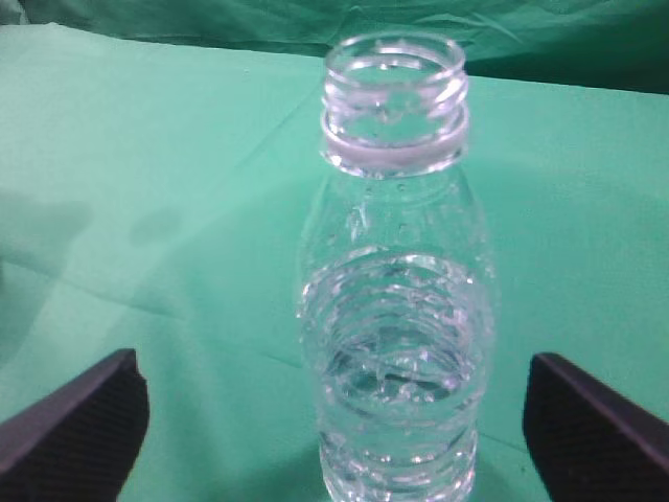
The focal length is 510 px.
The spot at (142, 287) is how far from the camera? approximately 31.1 centimeters
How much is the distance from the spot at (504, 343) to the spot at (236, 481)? approximately 14.2 centimeters
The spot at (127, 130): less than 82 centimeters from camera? yes
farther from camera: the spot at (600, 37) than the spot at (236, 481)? yes
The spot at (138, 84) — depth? approximately 53.0 centimeters
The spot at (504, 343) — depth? approximately 25.9 centimeters
